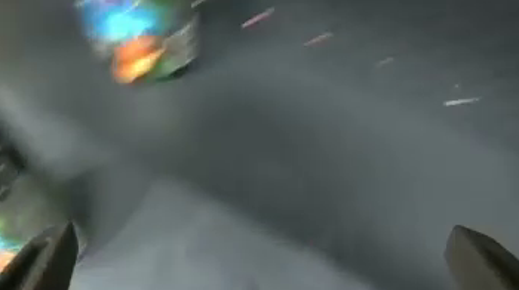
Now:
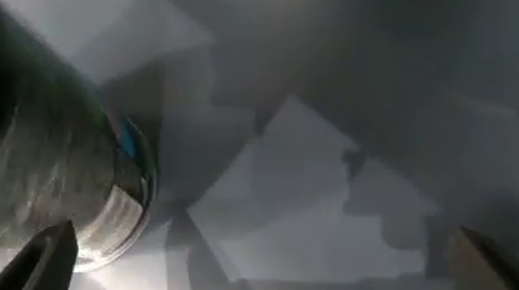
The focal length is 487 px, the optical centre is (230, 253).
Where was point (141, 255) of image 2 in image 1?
[81, 276]
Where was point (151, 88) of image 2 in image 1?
[81, 188]
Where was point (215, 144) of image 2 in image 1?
[120, 211]
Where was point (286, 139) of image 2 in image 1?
[160, 204]
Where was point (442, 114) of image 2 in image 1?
[242, 180]
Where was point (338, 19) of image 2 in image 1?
[182, 142]
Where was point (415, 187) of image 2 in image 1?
[233, 217]
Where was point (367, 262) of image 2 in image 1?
[211, 259]
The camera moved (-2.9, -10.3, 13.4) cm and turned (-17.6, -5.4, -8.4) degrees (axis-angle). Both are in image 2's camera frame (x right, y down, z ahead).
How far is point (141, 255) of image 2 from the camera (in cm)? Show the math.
Same point in image 1: (81, 276)
Lens distortion: small
Without the rotation = (81, 276) rotated by (17.6, 5.4, 8.4) degrees = (135, 106)
Parallax in y = 106 - 255 = -149 px
Pixels from centre = 106 - 253 = -147 px
Depth = (focal length × move down - pixels from centre × move ahead) / parallax = (487 × (-10.3) - (-147) × 13.4) / (-149) = (-5016.1 - (-1969.8)) / (-149) = -3046.3 / (-149) = 20.4 cm
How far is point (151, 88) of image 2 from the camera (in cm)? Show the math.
Same point in image 1: (81, 188)
Lens distortion: small
Without the rotation = (81, 188) rotated by (17.6, 5.4, 8.4) degrees = (141, 8)
Parallax in y = 8 - 88 = -80 px
Pixels from centre = 8 - 253 = -245 px
Depth = (focal length × move down - pixels from centre × move ahead) / parallax = (487 × (-10.3) - (-245) × 13.4) / (-80) = (-5016.1 - (-3283)) / (-80) = -1733.1 / (-80) = 21.7 cm
